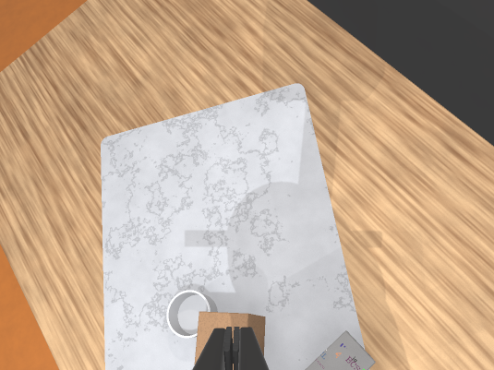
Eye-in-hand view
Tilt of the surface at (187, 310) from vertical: 90 degrees
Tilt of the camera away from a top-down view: 26 degrees
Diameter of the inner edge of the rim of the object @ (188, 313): 4.6 centimetres
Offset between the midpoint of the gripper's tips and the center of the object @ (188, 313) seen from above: 13.0 centimetres
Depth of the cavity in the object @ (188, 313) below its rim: 2.2 centimetres
